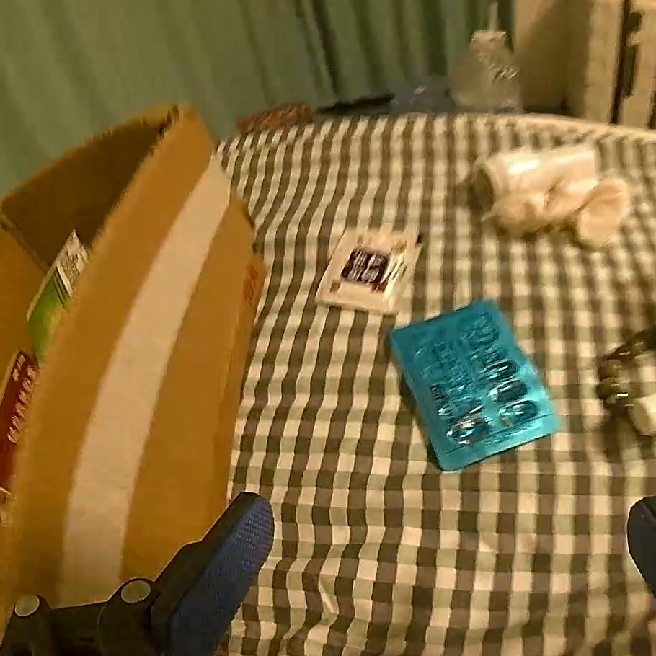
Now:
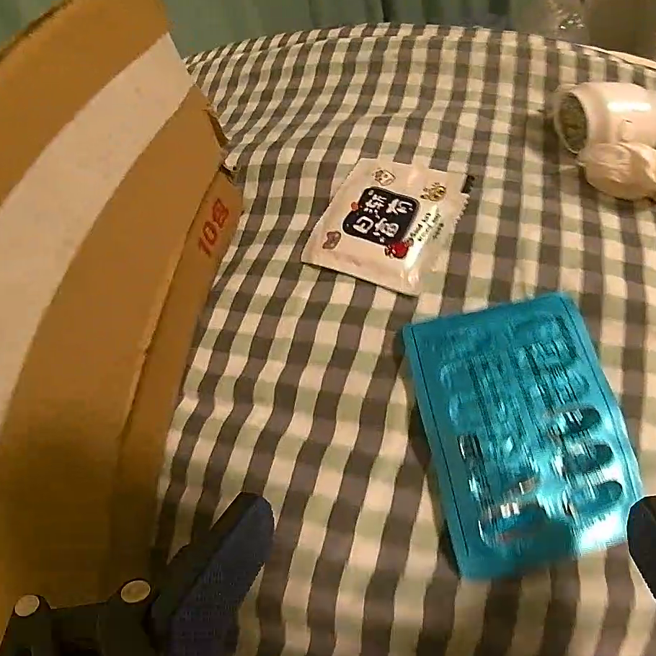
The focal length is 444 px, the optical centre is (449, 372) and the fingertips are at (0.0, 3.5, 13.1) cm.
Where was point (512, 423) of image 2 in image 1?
[462, 376]
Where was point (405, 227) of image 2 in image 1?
[382, 272]
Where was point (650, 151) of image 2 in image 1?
[541, 195]
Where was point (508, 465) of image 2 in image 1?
[462, 400]
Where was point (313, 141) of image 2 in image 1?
[309, 220]
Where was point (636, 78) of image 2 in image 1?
[534, 140]
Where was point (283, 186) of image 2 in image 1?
[293, 253]
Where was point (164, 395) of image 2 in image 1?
[233, 395]
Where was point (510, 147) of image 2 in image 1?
[446, 209]
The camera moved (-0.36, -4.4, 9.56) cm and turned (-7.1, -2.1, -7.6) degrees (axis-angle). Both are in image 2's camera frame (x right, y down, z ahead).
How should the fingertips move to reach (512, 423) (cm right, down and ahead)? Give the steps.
Same point in image 1: (462, 376)
Lens distortion: small
Corrected for the turn = (462, 376) rotated by (7.1, 2.1, 7.6) degrees = (481, 324)
Disparity in y = 324 − 423 = -99 px
Pixels from centre = 324 − 372 = -48 px
Depth = (focal length × move down − pixels from centre × move ahead) / disparity = (444 × (-4.4) − (-48) × 9.56) / (-99) = (-1953.6 − (-458.88)) / (-99) = -1494.72 / (-99) = 15.1 cm
Right of the camera = (x − centre x) × depth / focal length = (512 − 449) × 15.1 / 444 = 2.1 cm
Down from the camera = (y − centre y) × depth / focal length = (423 − 372) × 15.1 / 444 = 1.7 cm
From the fingertips = (right, down, depth) − fingertips = (2.1, 1.7, 15.1) − (0.0, 3.5, 13.1) = (2.1, -1.8, 2.0) cm
Between the fingers? no
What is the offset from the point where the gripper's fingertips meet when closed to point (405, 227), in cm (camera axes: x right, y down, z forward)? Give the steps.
Same point in image 1: (382, 272)
Lens distortion: too large to triangulate
Depth ≈ 18.6 cm
Right of the camera ≈ -1.9 cm
Down from the camera ≈ -6.3 cm
From the fingertips = (right, down, depth) − fingertips = (-1.9, -6.3, 18.6) − (0.0, 3.5, 13.1) = (-1.9, -9.8, 5.5) cm
Between the fingers? no
